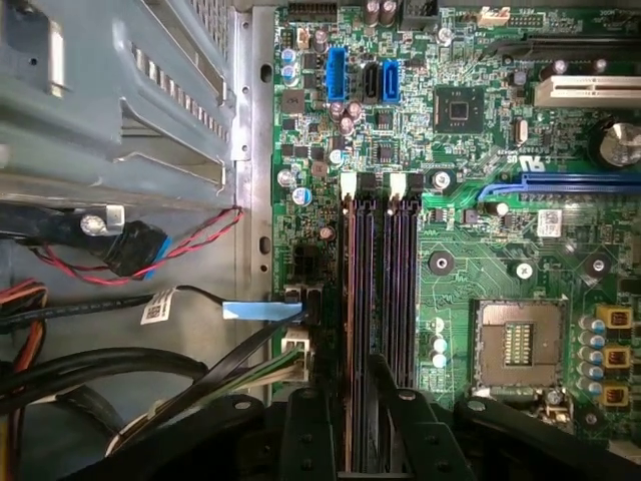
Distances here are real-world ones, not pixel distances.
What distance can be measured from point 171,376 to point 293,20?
0.186m

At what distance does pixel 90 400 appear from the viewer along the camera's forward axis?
0.171 m

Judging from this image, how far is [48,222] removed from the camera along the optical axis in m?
0.118

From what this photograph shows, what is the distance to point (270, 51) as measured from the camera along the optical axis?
194mm

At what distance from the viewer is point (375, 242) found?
0.183 meters

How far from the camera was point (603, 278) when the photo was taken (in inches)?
7.44

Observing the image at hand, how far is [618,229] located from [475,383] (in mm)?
101

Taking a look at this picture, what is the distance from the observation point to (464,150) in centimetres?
18.6

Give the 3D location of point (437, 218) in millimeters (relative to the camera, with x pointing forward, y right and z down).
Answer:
(186, 55, -12)

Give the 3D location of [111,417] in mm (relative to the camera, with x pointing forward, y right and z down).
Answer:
(174, -93, 77)

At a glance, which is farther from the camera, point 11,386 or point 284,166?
point 284,166

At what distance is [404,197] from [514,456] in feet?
0.361

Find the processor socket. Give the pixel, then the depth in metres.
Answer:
[522,347], 0.190 metres

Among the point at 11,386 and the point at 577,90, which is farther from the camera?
the point at 577,90

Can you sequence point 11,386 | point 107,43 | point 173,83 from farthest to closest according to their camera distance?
1. point 11,386
2. point 173,83
3. point 107,43

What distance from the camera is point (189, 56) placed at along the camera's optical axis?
5.18 inches

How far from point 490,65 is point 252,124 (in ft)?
0.383

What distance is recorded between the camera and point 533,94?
18.4cm
